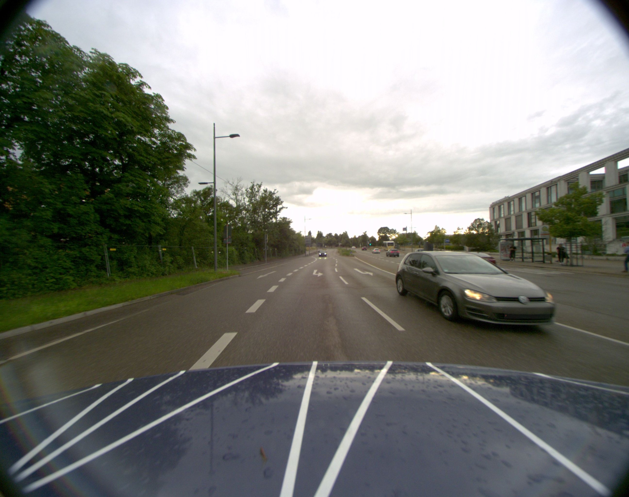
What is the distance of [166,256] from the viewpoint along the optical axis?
1669 centimetres

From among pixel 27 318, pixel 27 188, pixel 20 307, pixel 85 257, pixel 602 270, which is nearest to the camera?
pixel 27 318

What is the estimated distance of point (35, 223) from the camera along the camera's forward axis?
27.9 ft

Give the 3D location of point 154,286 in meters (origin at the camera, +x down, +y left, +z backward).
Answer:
(1.59, 7.20, -9.90)

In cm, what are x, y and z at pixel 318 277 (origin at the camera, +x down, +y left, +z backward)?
(163, -14, -1369)

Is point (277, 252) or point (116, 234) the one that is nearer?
point (116, 234)

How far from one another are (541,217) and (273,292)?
22692mm

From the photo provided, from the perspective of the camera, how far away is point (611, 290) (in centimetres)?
974

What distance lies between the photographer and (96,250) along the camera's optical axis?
36.0 feet

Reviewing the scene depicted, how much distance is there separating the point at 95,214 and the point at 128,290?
6.20m

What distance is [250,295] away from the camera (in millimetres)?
8684

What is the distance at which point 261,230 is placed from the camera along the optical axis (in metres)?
32.5

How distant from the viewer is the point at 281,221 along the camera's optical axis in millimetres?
44955

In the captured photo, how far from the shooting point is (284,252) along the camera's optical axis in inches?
1818

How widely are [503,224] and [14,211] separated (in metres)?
78.7

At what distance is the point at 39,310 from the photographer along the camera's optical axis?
5.84 metres

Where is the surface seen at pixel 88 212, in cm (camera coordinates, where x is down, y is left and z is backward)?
(-179, 1052, -1022)

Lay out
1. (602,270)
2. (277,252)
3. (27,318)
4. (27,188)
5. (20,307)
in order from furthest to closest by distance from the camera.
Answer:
(277,252), (602,270), (27,188), (20,307), (27,318)

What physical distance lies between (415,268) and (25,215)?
14.4 metres

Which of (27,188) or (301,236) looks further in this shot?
(301,236)

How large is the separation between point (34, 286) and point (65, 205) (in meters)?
3.95

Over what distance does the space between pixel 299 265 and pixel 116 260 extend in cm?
1576
